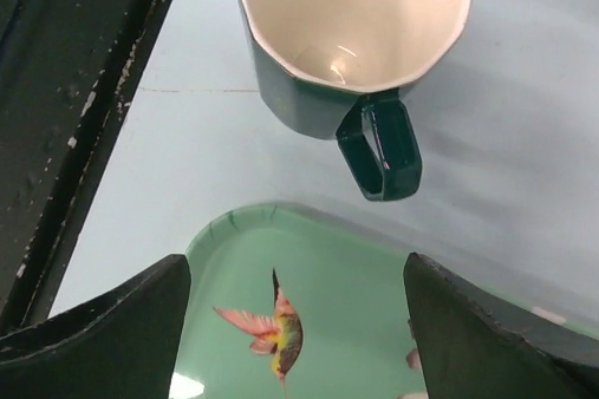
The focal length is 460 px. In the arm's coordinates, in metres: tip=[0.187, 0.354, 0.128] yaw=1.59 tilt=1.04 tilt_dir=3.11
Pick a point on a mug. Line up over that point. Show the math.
Mug: at (353, 10)
Spot straight below the gripper: (283, 271)
Offset right in the image ~ 0.030 m
Offset up in the image ~ 0.117 m
Image right, in the arm's axes = (cos(yaw), sin(yaw)) = (cos(1.59), sin(1.59)) = (-0.019, 1.000)
Image up, in the arm's axes = (-sin(yaw), cos(yaw)) = (-1.000, -0.019)
Move = offset right * image right + offset up * image up = 0.030 * (-0.019, 1.000) + 0.117 * (-1.000, -0.019) = (-0.118, 0.028) m
New position = tip + move = (0.187, 0.354) + (-0.118, 0.028) = (0.069, 0.382) m
Length of the move = sqrt((-0.118)**2 + 0.028**2) = 0.121 m
Lined up before moving (within 0.02 m)? 0.121 >= 0.02, so no
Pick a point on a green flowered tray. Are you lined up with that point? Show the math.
Green flowered tray: at (298, 340)
Spot straight below the gripper: (283, 271)
Offset right in the image ~ 0.008 m
Offset up in the image ~ -0.037 m
Image right, in the arm's axes = (cos(yaw), sin(yaw)) = (cos(1.59), sin(1.59)) = (-0.019, 1.000)
Image up, in the arm's axes = (-sin(yaw), cos(yaw)) = (-1.000, -0.019)
Move = offset right * image right + offset up * image up = 0.008 * (-0.019, 1.000) + (-0.037) * (-1.000, -0.019) = (0.037, 0.009) m
New position = tip + move = (0.187, 0.354) + (0.037, 0.009) = (0.224, 0.363) m
Length of the move = sqrt(0.037**2 + 0.009**2) = 0.038 m
Lined up (within 0.02 m)? 0.038 >= 0.02, so no
